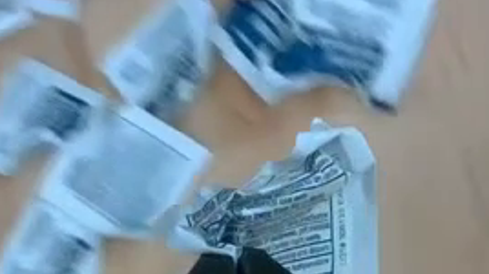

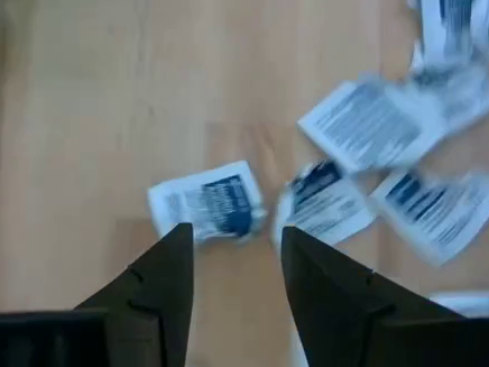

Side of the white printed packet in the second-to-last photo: left.
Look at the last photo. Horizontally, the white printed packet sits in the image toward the right.
